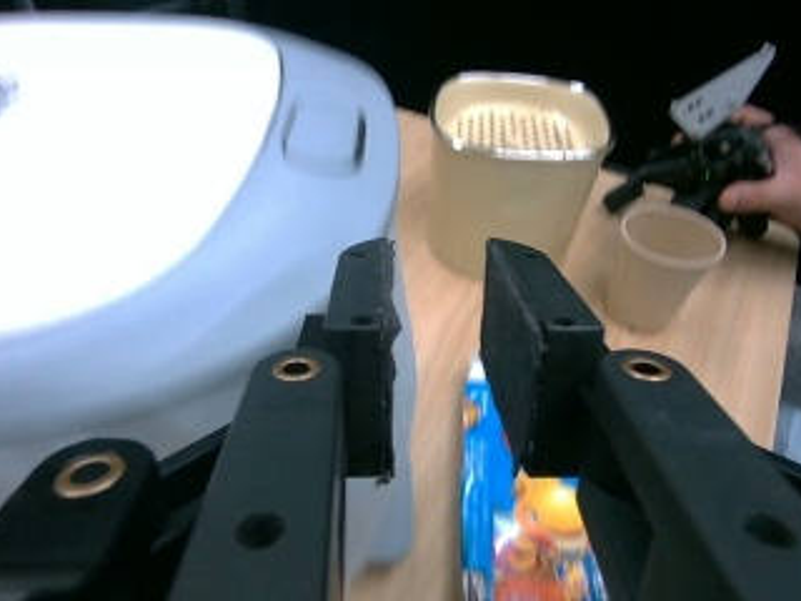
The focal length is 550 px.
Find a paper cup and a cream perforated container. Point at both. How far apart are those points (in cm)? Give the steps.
Paper cup: at (672, 239), depth ≈ 43.2 cm
Cream perforated container: at (494, 189), depth ≈ 41.2 cm
Offset across the image ≈ 15.0 cm
Depth offset = 43.2 − 41.2 = 2.0 cm
Distance = √(offset across the image² + depth offset²) = √(15.0² + 2.0²) = 15.1 cm
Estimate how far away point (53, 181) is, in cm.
13.3
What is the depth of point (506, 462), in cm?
33.3
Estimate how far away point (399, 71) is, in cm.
135.7
